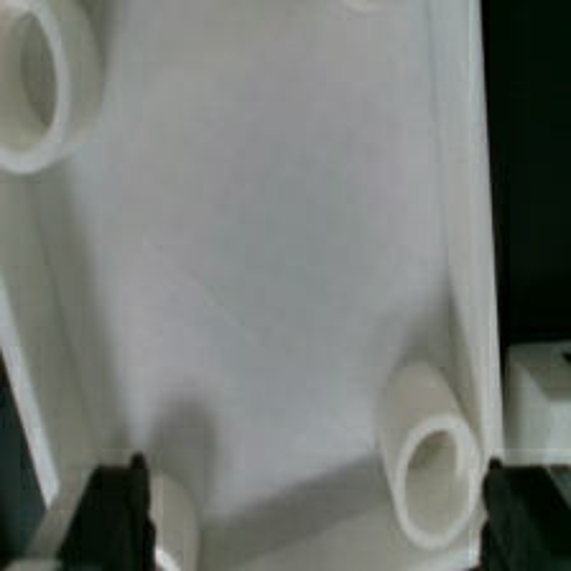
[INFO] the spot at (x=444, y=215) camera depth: 0.155 m
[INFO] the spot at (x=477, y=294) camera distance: 0.139 m
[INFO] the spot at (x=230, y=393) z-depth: 0.163 m
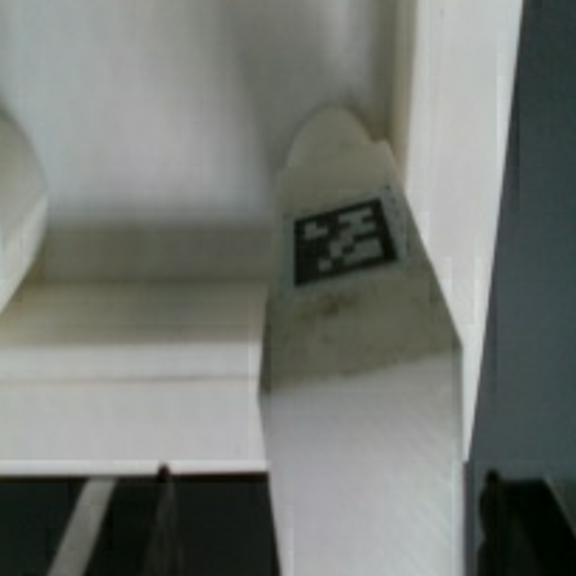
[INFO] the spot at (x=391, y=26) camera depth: 0.142 m
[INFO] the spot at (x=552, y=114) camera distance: 0.151 m
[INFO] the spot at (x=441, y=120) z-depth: 0.123 m
